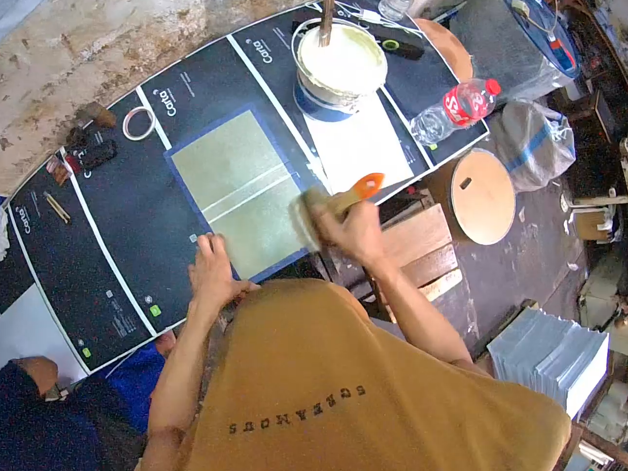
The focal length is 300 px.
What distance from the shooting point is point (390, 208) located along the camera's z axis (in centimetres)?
93.2

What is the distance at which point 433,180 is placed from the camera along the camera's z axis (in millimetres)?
1038

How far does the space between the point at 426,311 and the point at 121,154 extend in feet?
2.589

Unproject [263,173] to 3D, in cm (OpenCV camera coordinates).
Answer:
(-9.6, -12.0, 55.9)

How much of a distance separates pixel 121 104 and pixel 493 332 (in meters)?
2.641

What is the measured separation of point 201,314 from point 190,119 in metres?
0.509

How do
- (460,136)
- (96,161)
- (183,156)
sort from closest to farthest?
(183,156) → (96,161) → (460,136)

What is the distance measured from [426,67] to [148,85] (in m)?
0.814

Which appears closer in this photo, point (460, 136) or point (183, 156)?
point (183, 156)

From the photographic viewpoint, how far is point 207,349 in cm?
42.8

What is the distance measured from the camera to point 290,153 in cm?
70.4

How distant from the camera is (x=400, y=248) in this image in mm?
916

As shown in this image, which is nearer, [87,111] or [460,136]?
[87,111]

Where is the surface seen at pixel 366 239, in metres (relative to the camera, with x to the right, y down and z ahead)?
(0.074, 0.006, 0.415)

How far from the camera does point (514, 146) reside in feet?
3.988

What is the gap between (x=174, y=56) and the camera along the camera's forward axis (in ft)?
2.144

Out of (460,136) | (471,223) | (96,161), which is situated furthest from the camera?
(471,223)

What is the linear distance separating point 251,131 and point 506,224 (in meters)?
1.128

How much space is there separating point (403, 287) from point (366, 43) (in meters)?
0.508

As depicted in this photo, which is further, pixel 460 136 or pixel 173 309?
pixel 460 136

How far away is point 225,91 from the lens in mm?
684

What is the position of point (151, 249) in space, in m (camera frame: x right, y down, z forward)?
(-0.402, 0.035, 0.664)

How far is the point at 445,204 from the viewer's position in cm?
106.8
